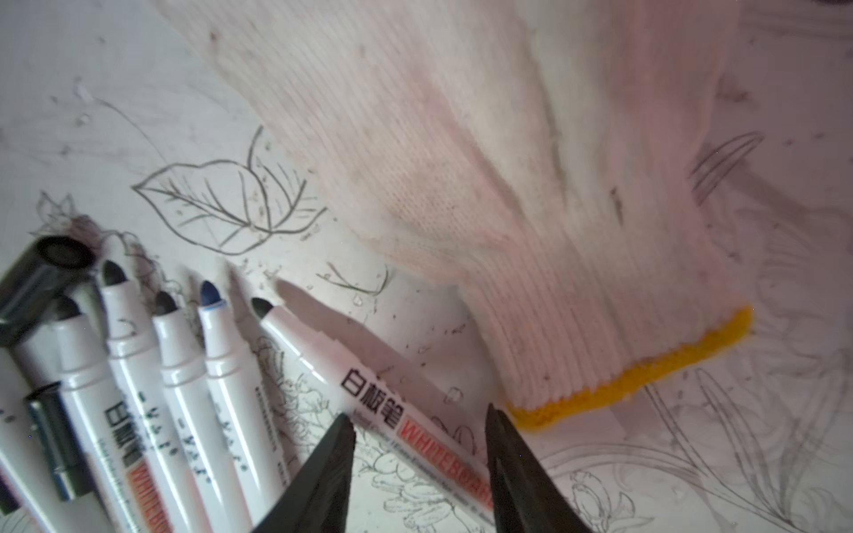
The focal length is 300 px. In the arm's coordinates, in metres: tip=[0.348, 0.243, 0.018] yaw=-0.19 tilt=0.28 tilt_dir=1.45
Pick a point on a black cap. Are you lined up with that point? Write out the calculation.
Black cap: pixel (69, 472)
Where the gripper would land: (420, 432)
Gap right in the picture ≈ -0.115 m
Gap up in the picture ≈ -0.016 m
Picture right, in the arm's axes = (cos(yaw), sin(yaw)) = (cos(-0.19), sin(-0.19)) = (0.982, -0.189)
Picture up, in the arm's axes = (-sin(yaw), cos(yaw)) = (0.189, 0.982)
Move = gap right × picture right + gap up × picture up = -0.115 × (0.982, -0.189) + (-0.016) × (0.189, 0.982) = (-0.116, 0.006) m
New position = tip + move = (0.348, 0.243) + (-0.116, 0.006) = (0.232, 0.249) m
Length of the move = √((-0.116)² + 0.006²) = 0.116 m
Lined up (within 0.02 m)? 0.116 ≥ 0.02, so no
